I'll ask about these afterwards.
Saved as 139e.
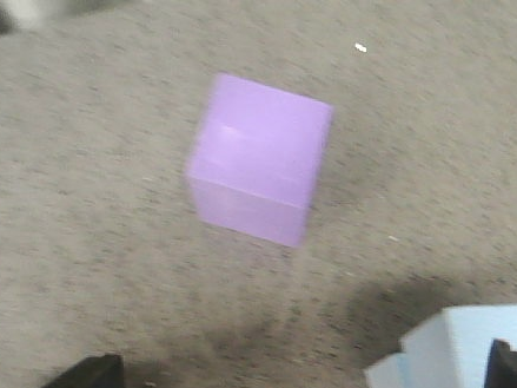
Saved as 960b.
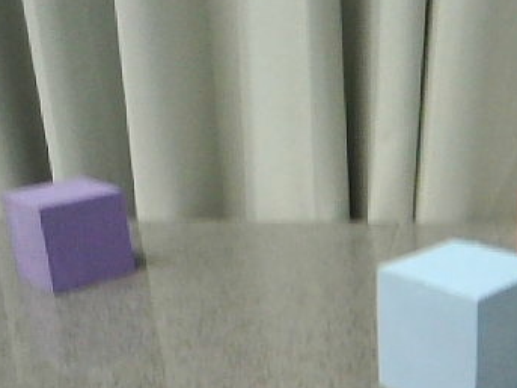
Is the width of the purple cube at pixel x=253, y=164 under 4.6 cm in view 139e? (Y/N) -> N
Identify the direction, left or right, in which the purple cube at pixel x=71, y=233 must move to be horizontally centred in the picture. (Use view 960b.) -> right
